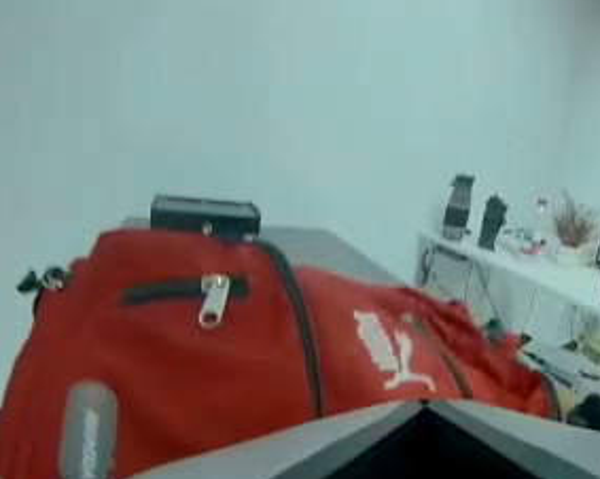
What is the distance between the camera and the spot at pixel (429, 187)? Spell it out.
one hundred sixteen centimetres
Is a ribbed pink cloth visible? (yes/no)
no
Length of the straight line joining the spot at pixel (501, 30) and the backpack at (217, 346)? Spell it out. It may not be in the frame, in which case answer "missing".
one hundred fifty-five centimetres
